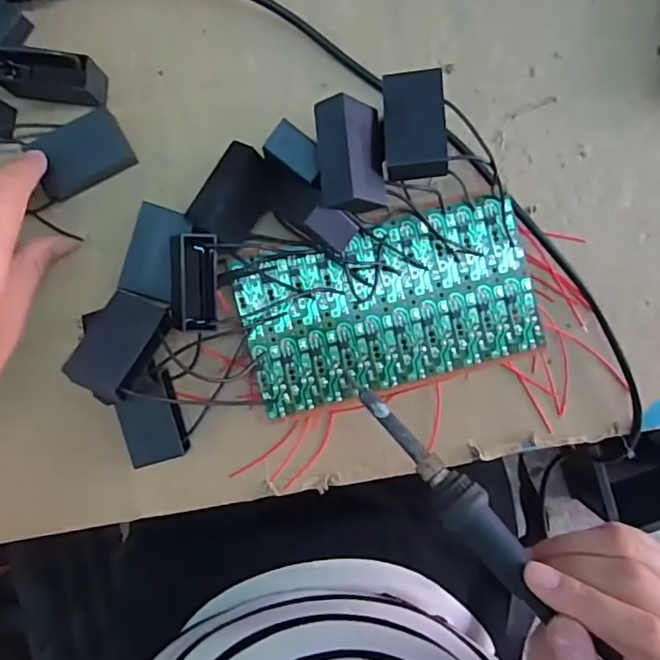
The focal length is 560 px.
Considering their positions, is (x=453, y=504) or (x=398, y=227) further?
(x=398, y=227)

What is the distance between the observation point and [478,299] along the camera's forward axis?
308 millimetres

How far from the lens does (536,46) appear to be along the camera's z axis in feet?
1.026

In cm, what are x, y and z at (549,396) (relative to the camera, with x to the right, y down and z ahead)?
(12.8, 3.9, 32.6)

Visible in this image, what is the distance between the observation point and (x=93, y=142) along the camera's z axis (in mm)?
293

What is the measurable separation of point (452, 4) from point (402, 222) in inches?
4.96

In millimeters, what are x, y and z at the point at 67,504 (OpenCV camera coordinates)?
(-152, 101, 321)

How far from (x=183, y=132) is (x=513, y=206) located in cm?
18.7

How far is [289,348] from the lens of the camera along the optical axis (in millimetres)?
305

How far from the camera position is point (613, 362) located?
0.321 metres

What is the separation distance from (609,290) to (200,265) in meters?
0.234

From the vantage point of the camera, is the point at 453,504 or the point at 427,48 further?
the point at 427,48

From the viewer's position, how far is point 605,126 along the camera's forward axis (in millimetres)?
316

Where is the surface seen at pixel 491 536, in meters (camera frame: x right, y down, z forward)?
(0.069, 0.089, 0.239)

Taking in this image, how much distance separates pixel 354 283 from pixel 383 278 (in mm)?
17

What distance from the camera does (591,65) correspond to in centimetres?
31.2

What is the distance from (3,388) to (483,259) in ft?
0.911

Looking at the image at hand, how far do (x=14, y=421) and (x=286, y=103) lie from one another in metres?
0.234

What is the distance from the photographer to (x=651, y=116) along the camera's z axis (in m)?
0.317

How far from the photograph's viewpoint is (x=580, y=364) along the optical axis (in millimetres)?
323
